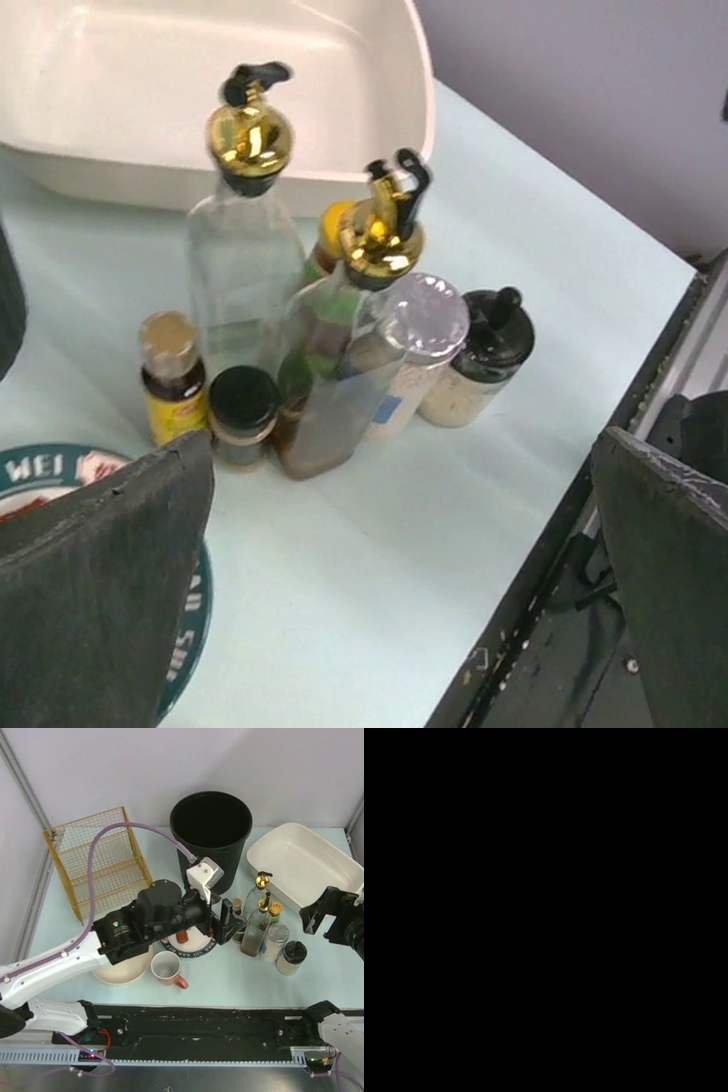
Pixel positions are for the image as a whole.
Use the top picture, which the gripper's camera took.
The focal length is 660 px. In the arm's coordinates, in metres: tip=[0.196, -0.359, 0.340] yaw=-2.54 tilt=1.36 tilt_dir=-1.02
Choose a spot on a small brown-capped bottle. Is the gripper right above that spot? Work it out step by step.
Small brown-capped bottle: pixel (168, 381)
Going straight down, the gripper lands at: (285, 621)
Offset right in the image ≈ -0.083 m
Offset up in the image ≈ 0.108 m
Image right, in the arm's axes = (cos(yaw), sin(yaw)) = (cos(-2.54), sin(-2.54)) = (-0.824, -0.566)
Image up, in the arm's axes = (-sin(yaw), cos(yaw)) = (0.566, -0.824)
Move = offset right × image right + offset up × image up = -0.083 × (-0.824, -0.566) + 0.108 × (0.566, -0.824) = (0.130, -0.042) m
Goal = tip + move = (0.196, -0.359) + (0.130, -0.042) = (0.326, -0.401) m
Length of the move = √(0.130² + (-0.042)²) = 0.137 m
Lined up (within 0.02 m)? 0.137 ≥ 0.02, so no
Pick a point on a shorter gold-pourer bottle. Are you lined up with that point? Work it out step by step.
Shorter gold-pourer bottle: pixel (345, 349)
Going straight down, the gripper lands at: (285, 621)
Offset right in the image ≈ 0.006 m
Offset up in the image ≈ 0.108 m
Image right, in the arm's axes = (cos(yaw), sin(yaw)) = (cos(-2.54), sin(-2.54)) = (-0.824, -0.566)
Image up, in the arm's axes = (-sin(yaw), cos(yaw)) = (0.566, -0.824)
Move = offset right × image right + offset up × image up = 0.006 × (-0.824, -0.566) + 0.108 × (0.566, -0.824) = (0.056, -0.092) m
Goal = tip + move = (0.196, -0.359) + (0.056, -0.092) = (0.252, -0.451) m
Length of the move = √(0.056² + (-0.092)²) = 0.108 m
Lined up (within 0.02 m)? 0.108 ≥ 0.02, so no
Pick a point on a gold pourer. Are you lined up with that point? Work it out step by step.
Gold pourer: pixel (249, 142)
Going straight down, the gripper lands at: (285, 621)
Offset right in the image ≈ -0.048 m
Offset up in the image ≈ 0.151 m
Image right, in the arm's axes = (cos(yaw), sin(yaw)) = (cos(-2.54), sin(-2.54)) = (-0.824, -0.566)
Image up, in the arm's axes = (-sin(yaw), cos(yaw)) = (0.566, -0.824)
Move = offset right × image right + offset up × image up = -0.048 × (-0.824, -0.566) + 0.151 × (0.566, -0.824) = (0.125, -0.097) m
Goal = tip + move = (0.196, -0.359) + (0.125, -0.097) = (0.321, -0.456) m
Length of the move = √(0.125² + (-0.097)²) = 0.158 m
Lined up (within 0.02 m)? 0.158 ≥ 0.02, so no
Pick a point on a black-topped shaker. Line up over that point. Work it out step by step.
Black-topped shaker: pixel (493, 346)
Going straight down, the gripper lands at: (285, 621)
Offset right in the image ≈ 0.113 m
Offset up in the image ≈ 0.160 m
Image right, in the arm's axes = (cos(yaw), sin(yaw)) = (cos(-2.54), sin(-2.54)) = (-0.824, -0.566)
Image up, in the arm's axes = (-sin(yaw), cos(yaw)) = (0.566, -0.824)
Move = offset right × image right + offset up × image up = 0.113 × (-0.824, -0.566) + 0.160 × (0.566, -0.824) = (-0.003, -0.196) m
Goal = tip + move = (0.196, -0.359) + (-0.003, -0.196) = (0.193, -0.555) m
Length of the move = √((-0.003)² + (-0.196)²) = 0.196 m
Lined up before moving (within 0.02 m)? 0.196 ≥ 0.02, so no
